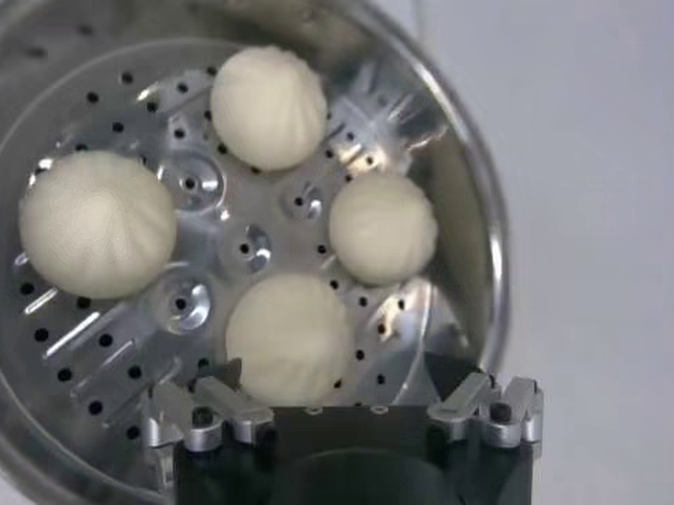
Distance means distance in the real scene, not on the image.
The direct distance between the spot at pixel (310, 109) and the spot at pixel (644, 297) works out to 0.360 meters.
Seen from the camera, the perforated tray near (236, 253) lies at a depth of 0.279 meters.
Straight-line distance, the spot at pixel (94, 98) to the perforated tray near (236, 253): 0.125 meters.
